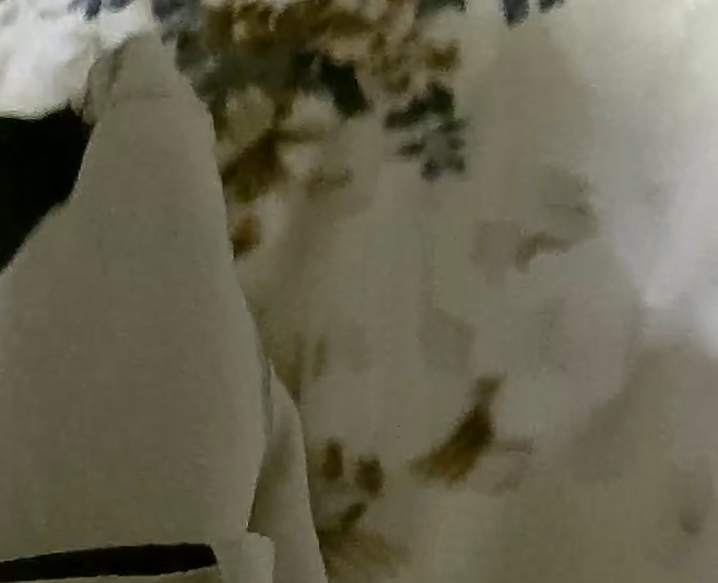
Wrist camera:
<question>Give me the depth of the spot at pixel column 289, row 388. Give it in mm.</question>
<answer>Roughly 201 millimetres.</answer>
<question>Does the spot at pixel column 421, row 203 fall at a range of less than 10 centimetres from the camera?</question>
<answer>No.</answer>
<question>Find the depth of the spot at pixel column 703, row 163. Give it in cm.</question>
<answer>Roughly 22.0 centimetres.</answer>
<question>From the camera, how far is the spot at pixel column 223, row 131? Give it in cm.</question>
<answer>Roughly 25.2 centimetres.</answer>
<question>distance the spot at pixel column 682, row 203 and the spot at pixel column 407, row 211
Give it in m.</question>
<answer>Roughly 0.095 metres.</answer>
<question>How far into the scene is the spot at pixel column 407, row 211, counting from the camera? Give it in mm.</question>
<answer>Roughly 225 millimetres.</answer>
